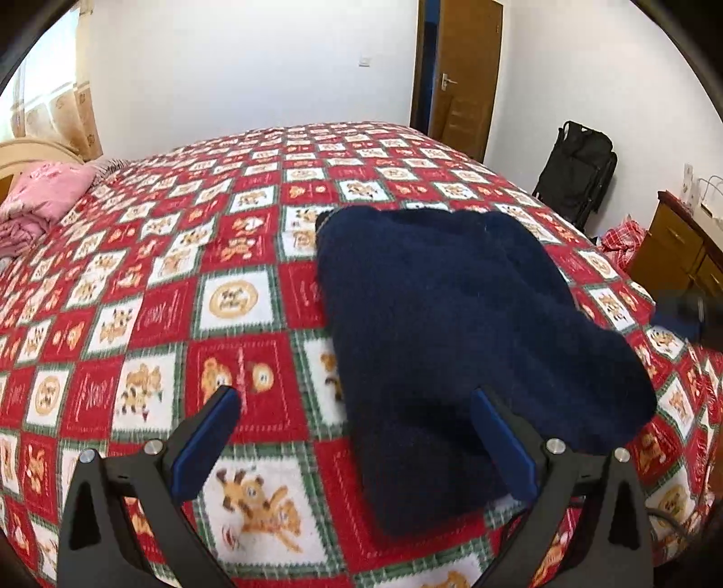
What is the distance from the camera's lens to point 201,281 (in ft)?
0.92

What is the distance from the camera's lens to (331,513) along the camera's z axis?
5.44 inches

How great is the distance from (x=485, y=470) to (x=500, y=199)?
54.6cm

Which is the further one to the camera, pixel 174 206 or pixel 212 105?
pixel 212 105

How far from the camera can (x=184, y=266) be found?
30.8 centimetres

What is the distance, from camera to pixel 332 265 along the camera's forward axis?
0.733ft

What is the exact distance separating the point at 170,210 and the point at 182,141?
62.55 inches

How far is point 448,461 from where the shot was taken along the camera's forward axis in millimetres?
117

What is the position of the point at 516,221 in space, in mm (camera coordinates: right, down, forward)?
(169, -90, 241)

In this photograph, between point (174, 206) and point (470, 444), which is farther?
point (174, 206)

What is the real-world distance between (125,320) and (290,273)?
0.687ft

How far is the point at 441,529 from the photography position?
0.13 metres

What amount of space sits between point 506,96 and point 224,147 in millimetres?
2553

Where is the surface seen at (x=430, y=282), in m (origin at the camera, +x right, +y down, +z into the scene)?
(0.055, -0.019, 0.191)

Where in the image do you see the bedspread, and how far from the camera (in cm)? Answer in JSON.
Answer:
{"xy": [180, 298], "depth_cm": 26.4}

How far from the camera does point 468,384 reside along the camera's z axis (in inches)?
5.30

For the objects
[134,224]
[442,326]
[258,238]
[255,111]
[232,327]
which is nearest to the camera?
[442,326]

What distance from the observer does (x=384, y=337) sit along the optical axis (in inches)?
6.44
